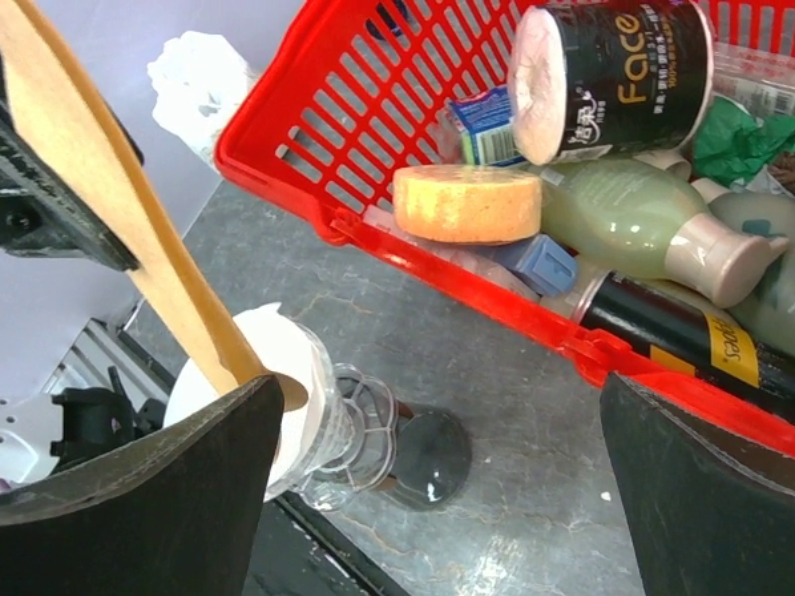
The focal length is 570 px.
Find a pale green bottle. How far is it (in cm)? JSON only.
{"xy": [630, 226], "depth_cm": 37.9}
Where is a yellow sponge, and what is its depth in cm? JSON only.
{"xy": [467, 202], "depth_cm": 36.6}
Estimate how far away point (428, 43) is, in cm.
49.9
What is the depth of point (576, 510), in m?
0.43
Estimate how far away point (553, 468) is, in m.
0.45
